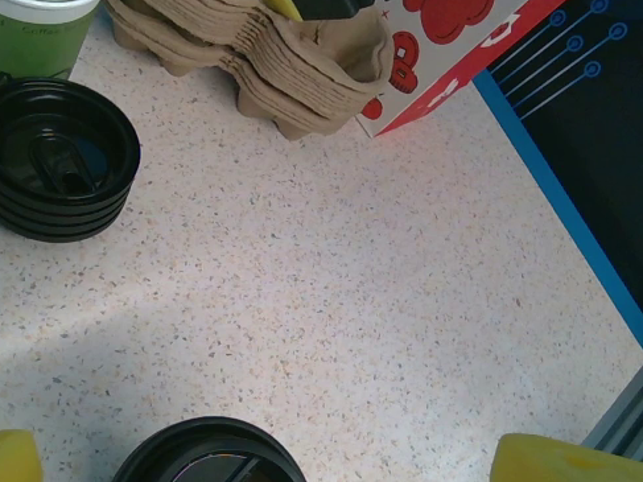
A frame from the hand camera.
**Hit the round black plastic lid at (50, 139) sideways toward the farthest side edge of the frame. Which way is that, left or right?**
Right

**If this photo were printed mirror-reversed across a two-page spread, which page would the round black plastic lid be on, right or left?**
Right

